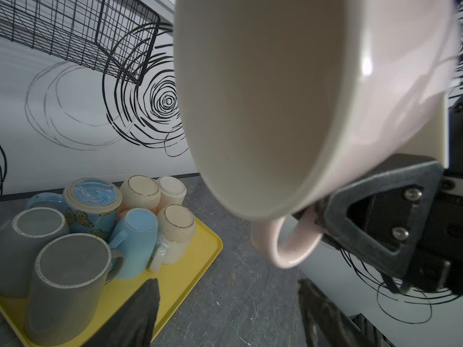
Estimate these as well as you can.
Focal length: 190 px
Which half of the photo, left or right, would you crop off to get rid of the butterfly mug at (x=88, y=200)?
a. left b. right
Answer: a. left
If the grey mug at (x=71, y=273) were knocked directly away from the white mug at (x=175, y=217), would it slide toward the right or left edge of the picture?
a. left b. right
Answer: a. left
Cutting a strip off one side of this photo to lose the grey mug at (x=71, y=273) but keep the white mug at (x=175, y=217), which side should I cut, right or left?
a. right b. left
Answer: b. left
